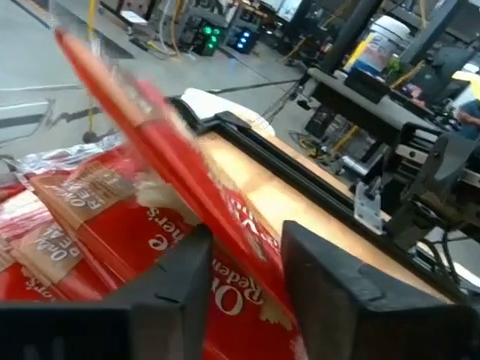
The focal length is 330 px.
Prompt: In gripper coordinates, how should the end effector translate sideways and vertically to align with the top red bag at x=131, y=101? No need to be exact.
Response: To center the top red bag at x=131, y=101 on the tool axis, the gripper moves 4 centimetres to the left and 4 centimetres up.

